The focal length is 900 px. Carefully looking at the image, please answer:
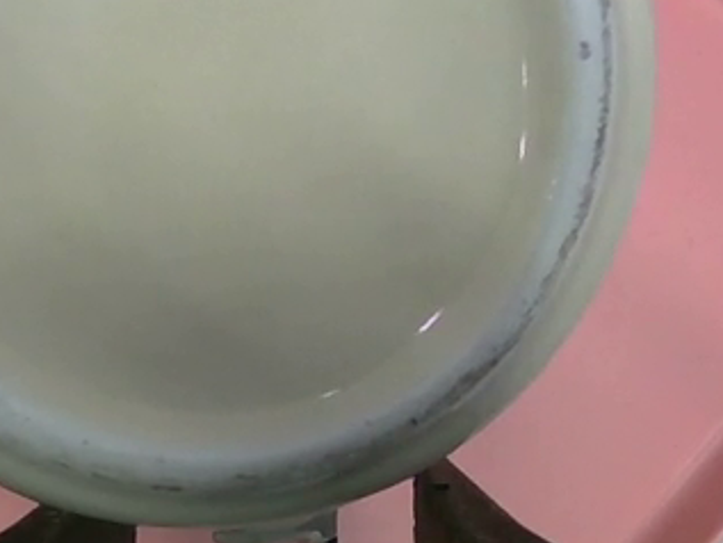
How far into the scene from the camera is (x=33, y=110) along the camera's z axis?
80 mm

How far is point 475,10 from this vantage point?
0.086 metres

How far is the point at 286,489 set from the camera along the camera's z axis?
87 mm

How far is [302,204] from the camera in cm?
8.6

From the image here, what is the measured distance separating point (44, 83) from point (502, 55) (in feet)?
0.138

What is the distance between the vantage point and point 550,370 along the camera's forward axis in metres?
0.181

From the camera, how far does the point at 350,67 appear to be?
85mm

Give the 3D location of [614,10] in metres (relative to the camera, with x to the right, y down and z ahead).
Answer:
(0.023, -0.024, 0.086)

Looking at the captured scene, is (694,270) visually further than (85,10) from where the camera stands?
Yes

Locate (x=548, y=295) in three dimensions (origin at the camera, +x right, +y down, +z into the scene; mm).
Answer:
(18, 2, 88)

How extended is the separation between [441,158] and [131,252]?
0.101 feet

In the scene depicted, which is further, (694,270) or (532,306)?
(694,270)

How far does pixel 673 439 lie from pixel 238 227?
5.31 inches

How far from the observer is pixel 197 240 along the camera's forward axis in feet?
0.279

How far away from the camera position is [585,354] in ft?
0.595

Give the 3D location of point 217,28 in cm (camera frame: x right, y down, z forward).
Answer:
(-1.3, -2.2, 8.2)

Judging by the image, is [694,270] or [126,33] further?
[694,270]

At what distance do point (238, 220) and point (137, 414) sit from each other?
2.1 centimetres

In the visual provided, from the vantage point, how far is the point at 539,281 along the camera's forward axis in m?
0.087
